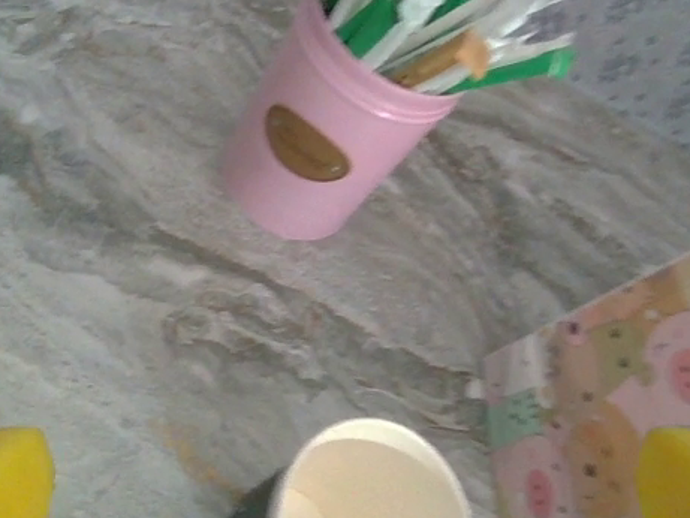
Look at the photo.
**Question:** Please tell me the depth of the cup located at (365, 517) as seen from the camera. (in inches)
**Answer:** Looks like 11.8in.

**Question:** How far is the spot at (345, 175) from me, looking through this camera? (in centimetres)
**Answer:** That's 34.7cm.

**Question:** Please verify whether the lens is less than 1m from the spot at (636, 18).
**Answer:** Yes

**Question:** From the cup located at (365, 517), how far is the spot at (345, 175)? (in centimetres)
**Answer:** I'd say 18.6cm.

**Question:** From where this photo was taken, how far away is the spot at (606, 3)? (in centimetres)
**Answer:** 64.4cm from the camera.

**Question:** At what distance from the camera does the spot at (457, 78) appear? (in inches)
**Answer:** 11.2in.

